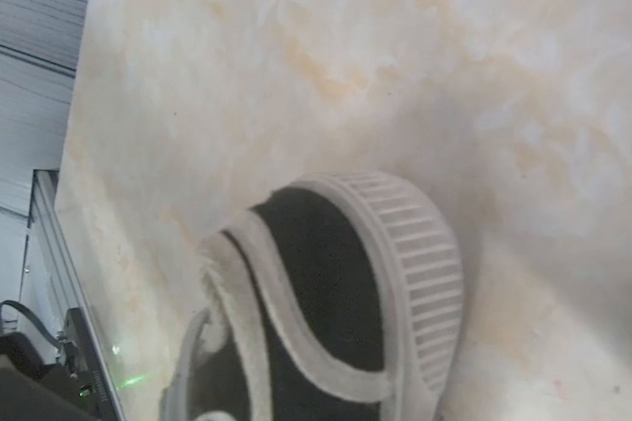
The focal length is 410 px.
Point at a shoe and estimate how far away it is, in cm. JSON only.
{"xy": [320, 343], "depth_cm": 10.5}
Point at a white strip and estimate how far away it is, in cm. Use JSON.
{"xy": [353, 384], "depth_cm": 10.9}
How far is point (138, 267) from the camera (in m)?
0.33
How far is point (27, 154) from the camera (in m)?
0.51
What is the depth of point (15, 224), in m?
0.55
